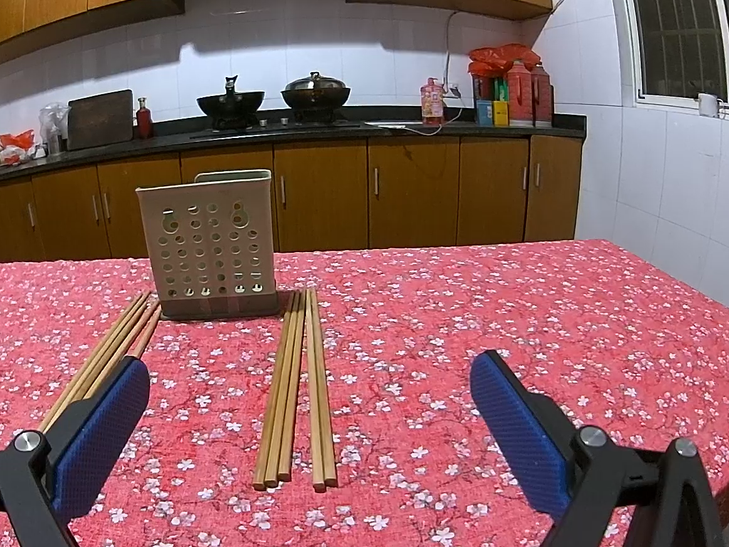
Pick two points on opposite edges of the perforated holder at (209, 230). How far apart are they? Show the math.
Physical size ≈ 12.9 cm
Edge pixels: (147, 250), (273, 241)
Size in pixels = √((273 - 147)² + (250 - 241)²) = 126 px
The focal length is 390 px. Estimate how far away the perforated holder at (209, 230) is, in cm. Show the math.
Distance from the camera = focal length · physical size / size in pixels = 390 · 12.9 / 126 = 39.9 cm
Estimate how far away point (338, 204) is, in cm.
159.3
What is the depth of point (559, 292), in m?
0.412
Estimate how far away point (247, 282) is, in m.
0.392
